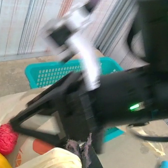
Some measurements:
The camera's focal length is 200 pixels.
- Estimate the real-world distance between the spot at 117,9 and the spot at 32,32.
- 0.402 m
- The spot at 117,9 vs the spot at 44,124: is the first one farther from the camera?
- Yes
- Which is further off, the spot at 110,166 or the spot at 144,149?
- The spot at 144,149
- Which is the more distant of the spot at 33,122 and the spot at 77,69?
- The spot at 77,69
